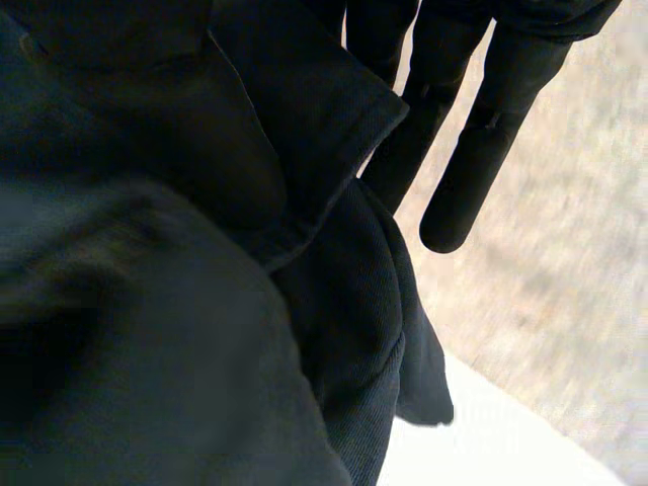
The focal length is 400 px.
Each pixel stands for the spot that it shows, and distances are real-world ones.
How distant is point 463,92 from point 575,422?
471mm

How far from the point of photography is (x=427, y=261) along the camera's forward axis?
22.56 inches

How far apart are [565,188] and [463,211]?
46.9cm

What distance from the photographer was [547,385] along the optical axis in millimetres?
541

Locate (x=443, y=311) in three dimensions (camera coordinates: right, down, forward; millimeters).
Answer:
(178, 103, 574)

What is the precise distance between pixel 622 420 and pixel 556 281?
0.20 m

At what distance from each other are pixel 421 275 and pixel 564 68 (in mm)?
322

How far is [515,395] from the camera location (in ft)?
1.82

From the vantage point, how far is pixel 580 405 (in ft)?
1.74

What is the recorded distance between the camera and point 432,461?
0.33 metres

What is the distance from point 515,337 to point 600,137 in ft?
0.92

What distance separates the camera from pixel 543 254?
525 mm

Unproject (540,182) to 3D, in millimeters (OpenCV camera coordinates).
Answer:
(287, -74, 517)

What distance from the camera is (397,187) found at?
142 mm

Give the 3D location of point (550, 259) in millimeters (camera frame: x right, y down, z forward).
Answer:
(303, 26, 523)

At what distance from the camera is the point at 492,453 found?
0.40 metres

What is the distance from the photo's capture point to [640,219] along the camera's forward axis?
1.598ft

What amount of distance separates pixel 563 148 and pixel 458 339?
0.956 ft
